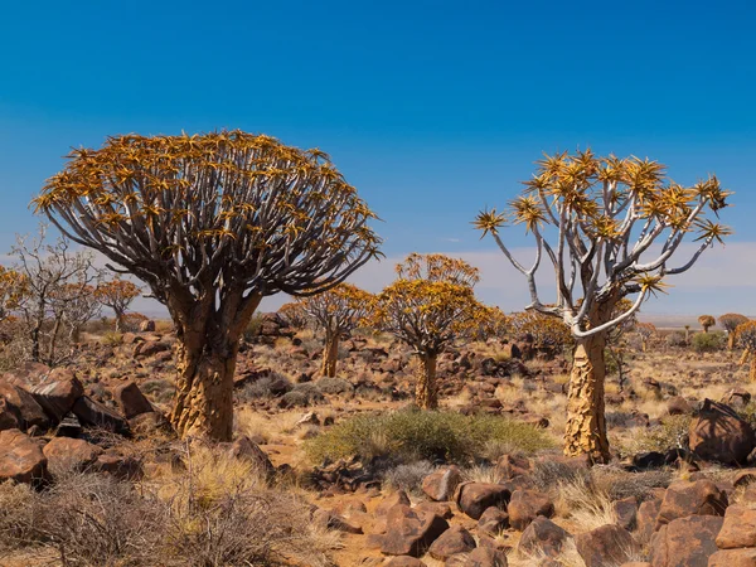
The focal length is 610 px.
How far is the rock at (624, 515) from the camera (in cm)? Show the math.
Edge pixels: (630, 496), (630, 530)
Real span ≈ 33.9 cm
Span in pixels = 530 - 496 = 34 px
Depth = focal length · real span / span in pixels = 610 · 33.9 / 34 = 608.2 cm
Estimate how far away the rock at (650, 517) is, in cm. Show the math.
Edge pixels: (650, 499), (643, 541)
Real span ≈ 37.6 cm
Span in pixels = √((650 - 643)² + (541 - 499)²) = 43 px
Depth = focal length · real span / span in pixels = 610 · 37.6 / 43 = 533.4 cm
